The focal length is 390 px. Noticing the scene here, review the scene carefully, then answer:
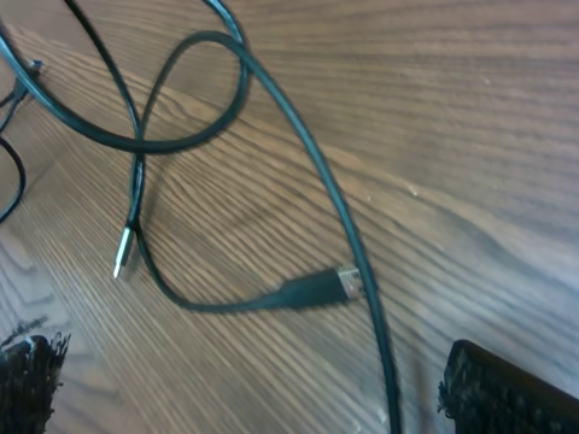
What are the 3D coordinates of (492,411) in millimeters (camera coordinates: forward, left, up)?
(83, -41, -40)

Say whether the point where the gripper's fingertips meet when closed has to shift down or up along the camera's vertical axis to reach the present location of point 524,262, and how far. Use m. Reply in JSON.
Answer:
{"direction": "up", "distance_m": 0.018}

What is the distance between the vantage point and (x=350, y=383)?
0.15m

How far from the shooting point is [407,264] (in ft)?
0.53

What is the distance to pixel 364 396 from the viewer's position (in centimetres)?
14.8

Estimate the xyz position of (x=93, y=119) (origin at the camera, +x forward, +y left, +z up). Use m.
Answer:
(0.309, 0.162, 0.080)

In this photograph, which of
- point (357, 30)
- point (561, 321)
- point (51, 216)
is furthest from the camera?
point (51, 216)

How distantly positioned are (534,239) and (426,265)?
37 millimetres

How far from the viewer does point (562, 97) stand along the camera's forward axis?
6.30 inches

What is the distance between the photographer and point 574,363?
0.419 ft

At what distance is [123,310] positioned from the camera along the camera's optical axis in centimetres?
21.6

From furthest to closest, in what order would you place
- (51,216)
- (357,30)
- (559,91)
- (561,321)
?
(51,216) → (357,30) → (559,91) → (561,321)

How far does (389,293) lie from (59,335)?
0.20m

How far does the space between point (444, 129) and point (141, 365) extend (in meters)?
0.18

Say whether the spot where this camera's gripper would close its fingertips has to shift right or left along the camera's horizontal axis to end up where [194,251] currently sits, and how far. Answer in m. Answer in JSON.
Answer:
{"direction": "left", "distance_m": 0.044}

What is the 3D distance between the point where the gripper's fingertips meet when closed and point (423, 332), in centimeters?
7.9

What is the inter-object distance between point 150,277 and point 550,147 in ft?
0.65

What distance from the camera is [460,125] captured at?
0.17m

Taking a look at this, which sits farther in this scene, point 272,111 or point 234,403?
point 272,111

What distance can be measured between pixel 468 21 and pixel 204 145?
0.15 meters

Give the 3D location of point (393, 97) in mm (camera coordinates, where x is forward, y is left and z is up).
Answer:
(193, -50, 58)

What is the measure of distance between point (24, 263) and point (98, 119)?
0.12 meters

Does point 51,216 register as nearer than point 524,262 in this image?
No

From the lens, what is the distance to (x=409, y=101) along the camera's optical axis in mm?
188

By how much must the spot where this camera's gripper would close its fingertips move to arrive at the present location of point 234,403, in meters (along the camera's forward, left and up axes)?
(0.074, 0.016, -0.046)

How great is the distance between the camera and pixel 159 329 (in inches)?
7.86
